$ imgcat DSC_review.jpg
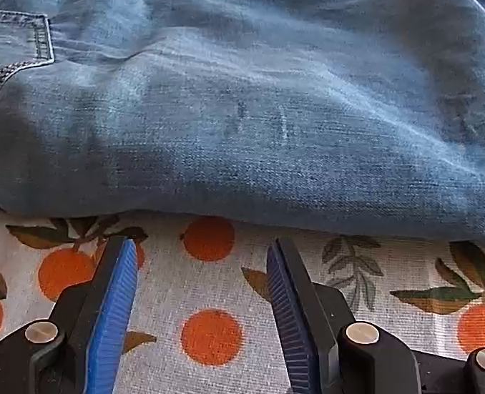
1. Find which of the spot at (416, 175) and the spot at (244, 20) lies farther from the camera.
the spot at (244, 20)
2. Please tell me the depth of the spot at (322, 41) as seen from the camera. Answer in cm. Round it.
25 cm
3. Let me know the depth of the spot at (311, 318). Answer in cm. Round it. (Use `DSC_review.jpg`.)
9 cm
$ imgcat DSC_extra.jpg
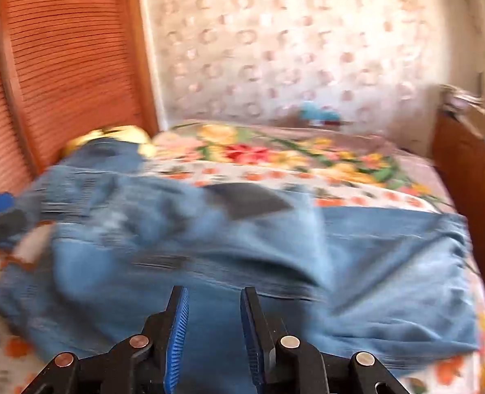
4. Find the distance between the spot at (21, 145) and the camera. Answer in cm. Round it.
61 cm
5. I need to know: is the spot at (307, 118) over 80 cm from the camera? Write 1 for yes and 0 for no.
1
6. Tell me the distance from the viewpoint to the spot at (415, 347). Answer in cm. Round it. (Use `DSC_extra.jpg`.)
13 cm
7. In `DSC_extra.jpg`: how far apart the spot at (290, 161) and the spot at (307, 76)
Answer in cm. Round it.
109 cm
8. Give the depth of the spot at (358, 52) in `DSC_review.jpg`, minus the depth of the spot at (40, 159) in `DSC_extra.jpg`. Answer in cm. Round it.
-45 cm
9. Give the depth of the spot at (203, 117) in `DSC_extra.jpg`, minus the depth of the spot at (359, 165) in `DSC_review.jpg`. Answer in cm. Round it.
192 cm
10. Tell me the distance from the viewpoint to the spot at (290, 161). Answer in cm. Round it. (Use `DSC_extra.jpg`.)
99 cm
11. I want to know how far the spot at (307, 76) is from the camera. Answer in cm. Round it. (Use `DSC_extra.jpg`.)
171 cm
